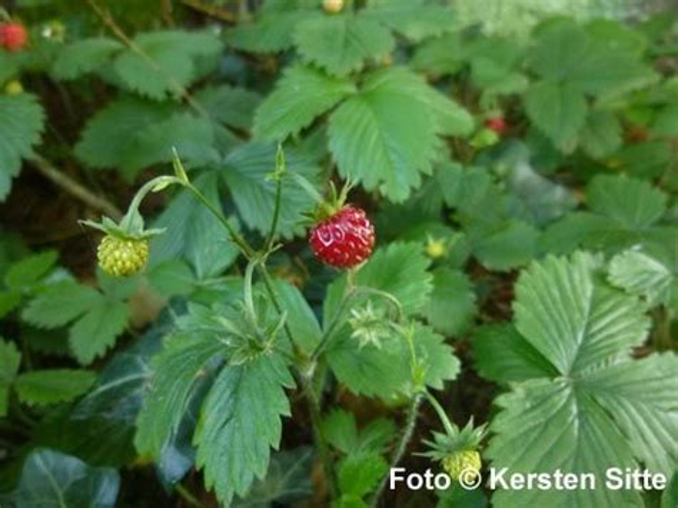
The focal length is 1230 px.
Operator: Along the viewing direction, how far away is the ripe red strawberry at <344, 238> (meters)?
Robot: About 0.234 meters.
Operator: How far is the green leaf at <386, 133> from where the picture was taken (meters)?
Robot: About 0.313 meters.
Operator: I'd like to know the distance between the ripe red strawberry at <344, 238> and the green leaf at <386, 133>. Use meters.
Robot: About 0.084 meters.
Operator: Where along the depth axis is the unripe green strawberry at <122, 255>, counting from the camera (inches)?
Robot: About 9.1 inches.
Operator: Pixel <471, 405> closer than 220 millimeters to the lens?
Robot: Nope.
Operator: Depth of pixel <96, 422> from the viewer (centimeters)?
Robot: About 30.7 centimeters.
